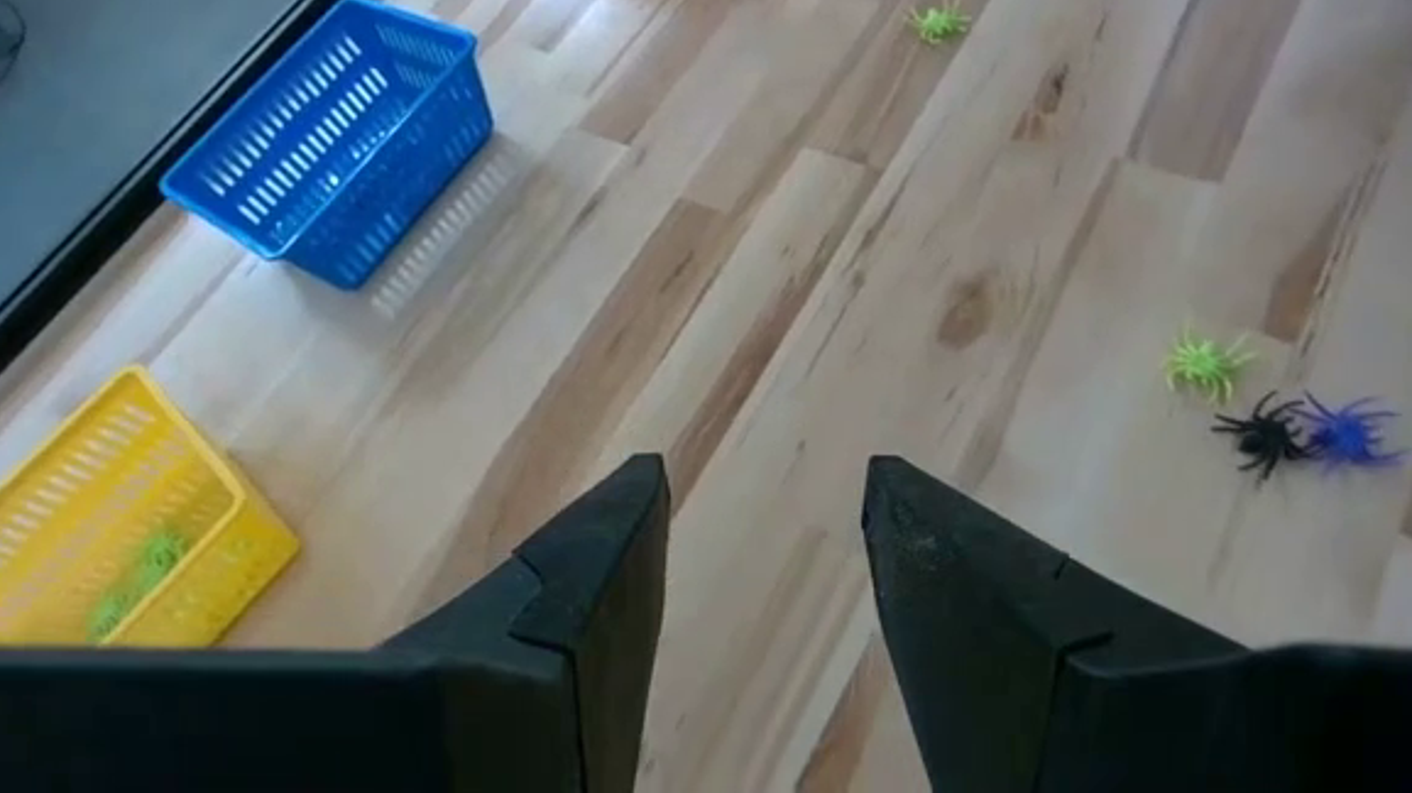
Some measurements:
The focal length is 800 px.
Camera-frame coordinates of the tiny black spider (x right, y down, z forward), in cm?
(20.1, 2.7, 27.9)
